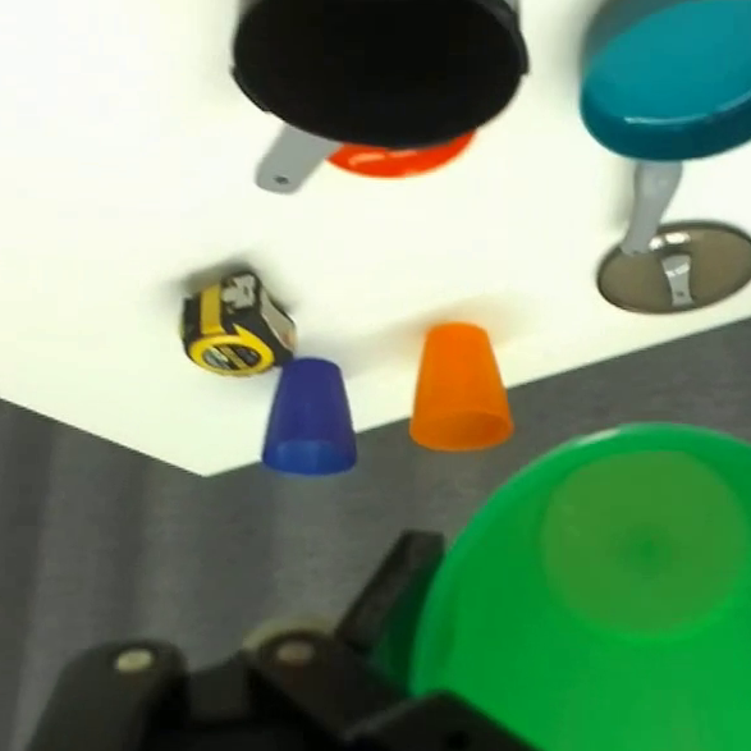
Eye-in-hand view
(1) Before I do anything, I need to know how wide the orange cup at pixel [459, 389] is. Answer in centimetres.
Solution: 6.8
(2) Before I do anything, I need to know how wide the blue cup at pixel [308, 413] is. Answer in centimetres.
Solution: 6.4
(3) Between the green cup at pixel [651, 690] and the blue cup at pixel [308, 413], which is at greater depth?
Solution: blue cup
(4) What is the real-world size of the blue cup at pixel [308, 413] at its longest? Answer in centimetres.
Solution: 9.5
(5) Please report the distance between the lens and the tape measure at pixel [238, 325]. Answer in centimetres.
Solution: 62.6
